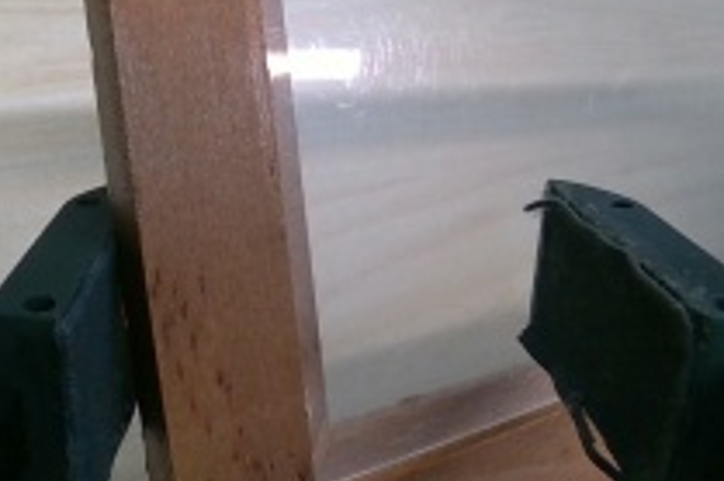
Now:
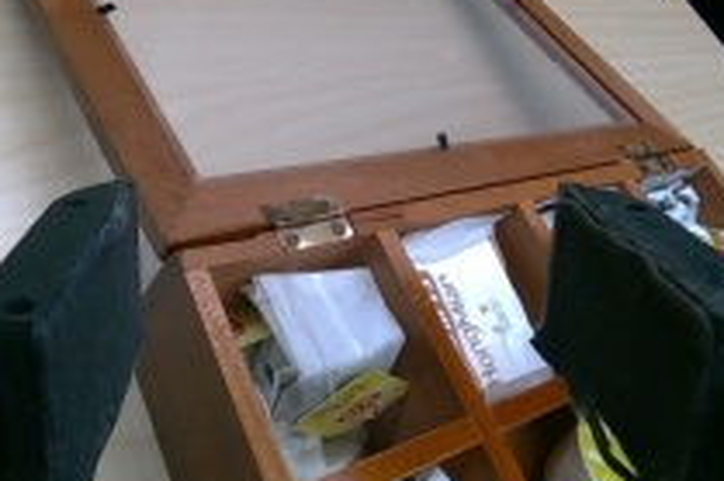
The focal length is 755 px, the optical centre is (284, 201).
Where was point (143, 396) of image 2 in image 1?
out of view
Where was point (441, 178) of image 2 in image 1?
hidden
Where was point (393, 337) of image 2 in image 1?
out of view
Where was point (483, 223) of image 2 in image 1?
out of view
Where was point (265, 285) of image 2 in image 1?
out of view
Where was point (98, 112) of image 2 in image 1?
hidden
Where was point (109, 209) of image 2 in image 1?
on the gripper
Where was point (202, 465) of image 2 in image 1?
out of view
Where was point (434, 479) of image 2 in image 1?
out of view
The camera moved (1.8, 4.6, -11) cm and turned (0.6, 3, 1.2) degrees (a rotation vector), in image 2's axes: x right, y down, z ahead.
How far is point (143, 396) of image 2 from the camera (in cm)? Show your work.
Same point in image 1: out of view, so can't triangulate
Estimated depth ≈ 21.4 cm
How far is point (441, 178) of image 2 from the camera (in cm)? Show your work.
Same point in image 1: hidden, so can't triangulate
Estimated depth ≈ 24.5 cm
